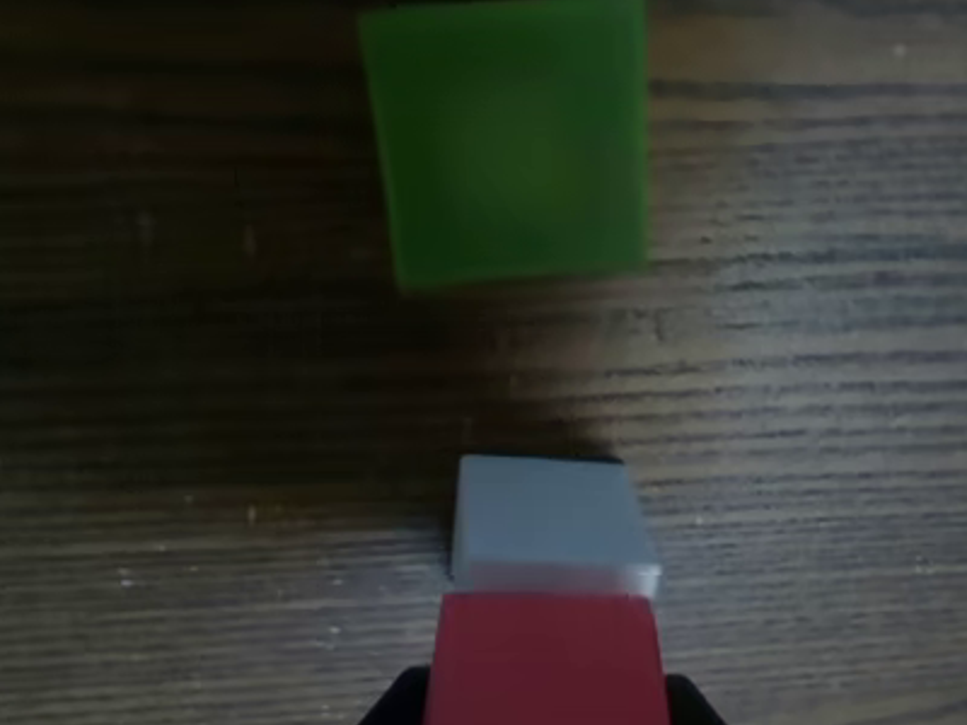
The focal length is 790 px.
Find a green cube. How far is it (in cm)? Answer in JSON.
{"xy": [511, 136], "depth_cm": 7.3}
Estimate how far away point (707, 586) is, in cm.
13.7
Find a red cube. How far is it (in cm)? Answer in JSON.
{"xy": [545, 716], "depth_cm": 8.1}
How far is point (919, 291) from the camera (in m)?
0.115
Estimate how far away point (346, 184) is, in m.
0.101
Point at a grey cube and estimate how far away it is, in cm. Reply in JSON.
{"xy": [552, 520], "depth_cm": 10.7}
